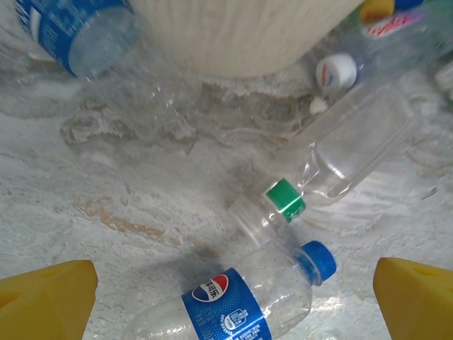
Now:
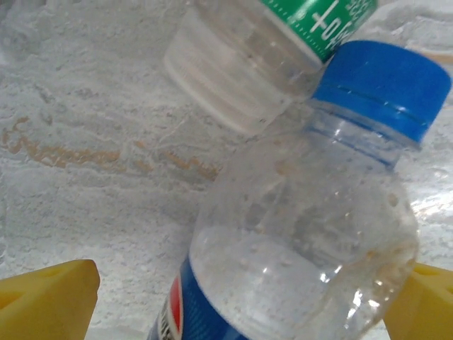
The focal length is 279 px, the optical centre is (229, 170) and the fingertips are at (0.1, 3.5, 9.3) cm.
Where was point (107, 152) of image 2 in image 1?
[156, 229]
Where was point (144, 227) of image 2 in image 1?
[164, 278]
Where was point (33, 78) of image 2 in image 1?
[125, 178]
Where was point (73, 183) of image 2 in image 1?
[125, 243]
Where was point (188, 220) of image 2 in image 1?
[192, 277]
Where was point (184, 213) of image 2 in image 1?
[191, 272]
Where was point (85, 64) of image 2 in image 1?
[161, 181]
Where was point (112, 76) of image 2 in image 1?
[175, 192]
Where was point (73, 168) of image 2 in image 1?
[130, 234]
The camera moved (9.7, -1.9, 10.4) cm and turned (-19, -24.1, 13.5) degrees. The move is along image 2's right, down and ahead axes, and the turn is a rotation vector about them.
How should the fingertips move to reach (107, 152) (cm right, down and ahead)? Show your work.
In image 1: (156, 229)
Lens distortion: small
With the camera's turn undone = (156, 229) rotated by (19, 24.1, -13.5) degrees = (280, 136)
Parallax in x = 280 − 107 = 173 px
Pixels from centre = 280 − 229 = 51 px
Depth = (focal length × move right − pixels from centre × move ahead) / parallax = (279 × 9.7 − 51 × 10.4) / 173 = (2706.3 − 530.4) / 173 = 2175.9 / 173 = 12.6 cm
Right of the camera = (x − centre x) × depth / focal length = (107 − 229) × 12.6 / 279 = -5.5 cm
Down from the camera = (y − centre y) × depth / focal length = (152 − 170) × 12.6 / 279 = -0.8 cm
From the fingertips = (right, down, depth) − fingertips = (-5.5, -0.8, 12.6) − (0.1, 3.5, 9.3) = (-5.6, -4.3, 3.3) cm
Between the fingers? no
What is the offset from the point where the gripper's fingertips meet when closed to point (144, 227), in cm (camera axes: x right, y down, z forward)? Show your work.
In image 1: (164, 278)
Lens distortion: small
With the camera's turn undone = (164, 278) rotated by (19, 24.1, -13.5) degrees = (298, 178)
Parallax in x = 298 − 144 = 154 px
Pixels from centre = 298 − 229 = 69 px
Depth = (focal length × move right − pixels from centre × move ahead) / parallax = (279 × 9.7 − 69 × 10.4) / 154 = (2706.3 − 717.6) / 154 = 1988.7 / 154 = 12.9 cm
Right of the camera = (x − centre x) × depth / focal length = (144 − 229) × 12.9 / 279 = -3.9 cm
Down from the camera = (y − centre y) × depth / focal length = (227 − 170) × 12.9 / 279 = 2.6 cm
From the fingertips = (right, down, depth) − fingertips = (-3.9, 2.6, 12.9) − (0.1, 3.5, 9.3) = (-4.0, -0.9, 3.6) cm
Between the fingers? no
